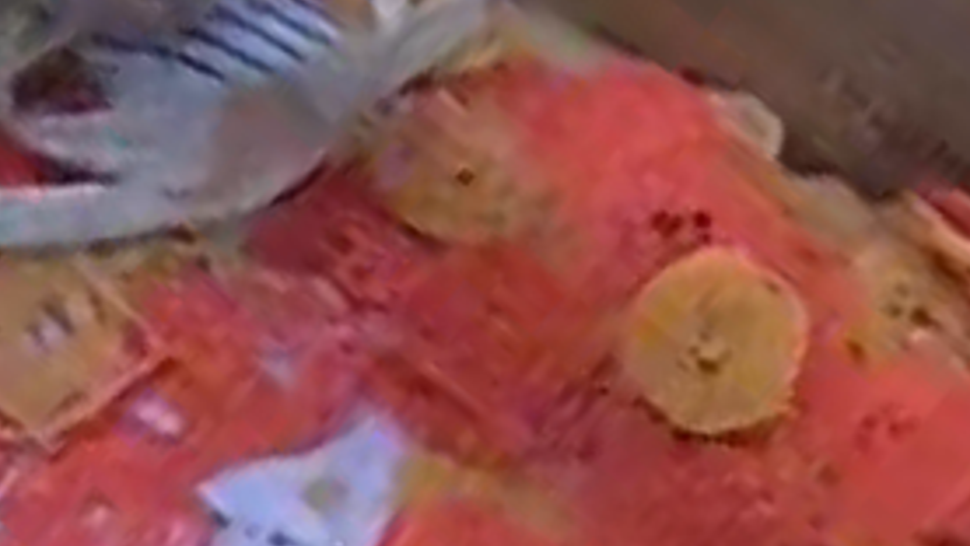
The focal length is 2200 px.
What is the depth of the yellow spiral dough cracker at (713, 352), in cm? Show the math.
Endpoints: (618, 340), (809, 340)
Real span: about 6.1 cm
Apparent span = 809 - 618 = 191 px
Depth = focal length * real span / apparent span = 2200 * 6.1 / 191 = 70.3 cm
